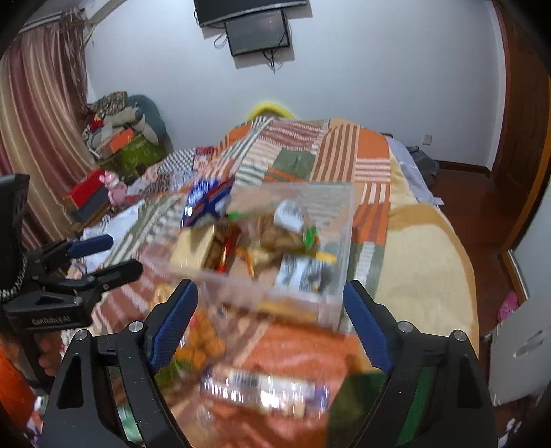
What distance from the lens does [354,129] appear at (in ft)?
2.012

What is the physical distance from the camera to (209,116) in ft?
4.766

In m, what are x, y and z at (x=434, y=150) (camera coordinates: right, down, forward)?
(1.380, -0.655, 1.294)

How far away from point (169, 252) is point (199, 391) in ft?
0.798

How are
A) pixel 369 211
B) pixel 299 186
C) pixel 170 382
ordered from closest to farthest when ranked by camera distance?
pixel 170 382 < pixel 299 186 < pixel 369 211

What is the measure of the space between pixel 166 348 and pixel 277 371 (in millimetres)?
152

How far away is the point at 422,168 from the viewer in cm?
110.1

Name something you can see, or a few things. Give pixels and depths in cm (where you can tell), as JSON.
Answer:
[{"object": "blue snack bag", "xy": [206, 203], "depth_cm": 25.2}, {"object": "monitor", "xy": [258, 32]}, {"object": "silvery pack", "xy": [261, 388], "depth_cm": 15.1}, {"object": "orange bag", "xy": [203, 340], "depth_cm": 18.4}, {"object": "clear plastic bin", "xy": [344, 234]}, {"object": "wooden floor", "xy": [481, 234]}]

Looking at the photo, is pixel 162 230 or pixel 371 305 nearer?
pixel 371 305

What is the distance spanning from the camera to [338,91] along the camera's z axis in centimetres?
118.9

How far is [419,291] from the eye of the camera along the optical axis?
0.200m

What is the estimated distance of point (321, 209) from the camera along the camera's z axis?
0.295 metres

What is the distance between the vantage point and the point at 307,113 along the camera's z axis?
4.441 feet

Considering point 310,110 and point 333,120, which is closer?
point 333,120

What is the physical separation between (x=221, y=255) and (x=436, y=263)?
289 millimetres

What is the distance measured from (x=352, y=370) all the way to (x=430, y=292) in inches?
5.27

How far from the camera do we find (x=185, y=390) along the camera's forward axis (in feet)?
0.544

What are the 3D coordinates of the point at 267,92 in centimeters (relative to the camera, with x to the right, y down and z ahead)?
(-1.8, -95.8, 128.1)
